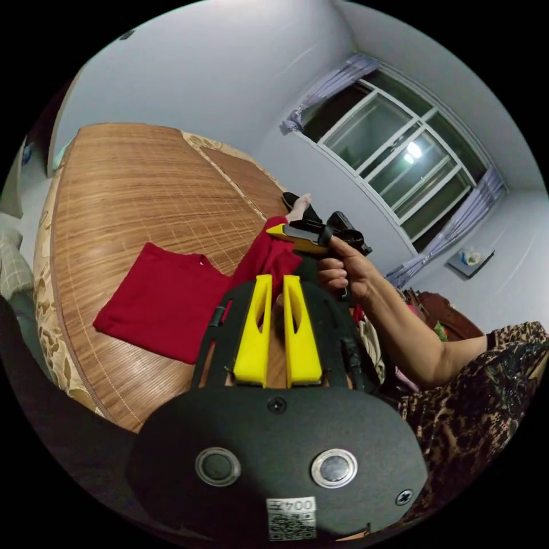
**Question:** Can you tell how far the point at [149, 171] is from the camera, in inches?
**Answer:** About 16.8 in.

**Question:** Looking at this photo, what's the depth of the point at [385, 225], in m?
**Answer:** About 1.817 m.

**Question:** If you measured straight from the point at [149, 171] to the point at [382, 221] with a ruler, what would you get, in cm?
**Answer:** About 239.8 cm.

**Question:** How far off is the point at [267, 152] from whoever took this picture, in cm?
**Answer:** About 212.7 cm.

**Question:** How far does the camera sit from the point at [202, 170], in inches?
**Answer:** About 26.8 in.

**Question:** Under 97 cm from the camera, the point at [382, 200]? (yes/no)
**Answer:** No.

